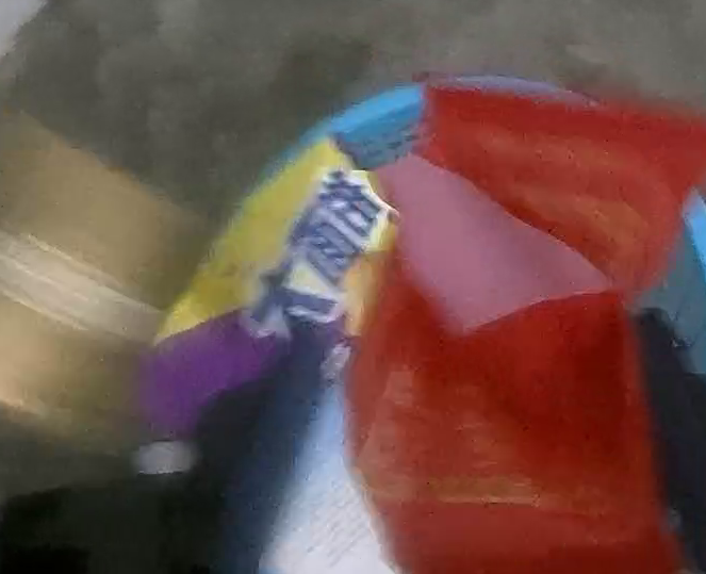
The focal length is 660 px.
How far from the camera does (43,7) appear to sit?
919 mm

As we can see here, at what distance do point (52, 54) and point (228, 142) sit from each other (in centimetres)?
42.7

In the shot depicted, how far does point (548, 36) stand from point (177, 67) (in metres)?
0.42

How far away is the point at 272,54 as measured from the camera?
0.65 meters

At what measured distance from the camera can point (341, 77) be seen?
59.7 cm

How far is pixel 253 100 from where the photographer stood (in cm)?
63.2

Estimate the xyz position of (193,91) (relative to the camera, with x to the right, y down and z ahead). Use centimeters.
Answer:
(-17.9, -20.5, 67.5)

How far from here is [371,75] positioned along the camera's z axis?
22.98 inches

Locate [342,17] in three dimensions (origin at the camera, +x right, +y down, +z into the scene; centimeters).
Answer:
(-1.7, -27.2, 62.6)

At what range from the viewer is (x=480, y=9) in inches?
22.04

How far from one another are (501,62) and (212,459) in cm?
51.4

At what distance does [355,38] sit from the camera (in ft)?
1.99

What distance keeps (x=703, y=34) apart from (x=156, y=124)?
0.56 m

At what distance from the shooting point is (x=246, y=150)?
0.61 m

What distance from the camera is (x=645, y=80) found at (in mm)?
468

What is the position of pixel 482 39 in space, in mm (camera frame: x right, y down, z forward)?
(114, -221, 546)
